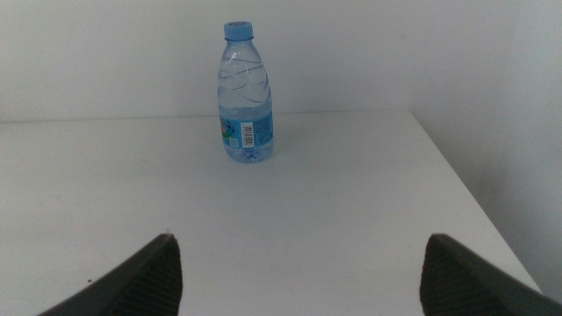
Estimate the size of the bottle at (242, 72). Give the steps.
Physical size ≈ 16.6 cm
Edge pixels: (239, 22), (249, 161)
Size in pixels = √((249 - 239)² + (161 - 22)²) = 139 px
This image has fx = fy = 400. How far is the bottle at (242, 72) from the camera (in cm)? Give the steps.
Depth = focal length · physical size / size in pixels = 400 · 16.6 / 139 = 47.8 cm
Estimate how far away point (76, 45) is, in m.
0.579
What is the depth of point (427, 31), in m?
0.580
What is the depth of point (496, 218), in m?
0.657
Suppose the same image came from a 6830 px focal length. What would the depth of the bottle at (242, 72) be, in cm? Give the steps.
Depth = focal length · physical size / size in pixels = 6830 · 16.6 / 139 = 815.7 cm
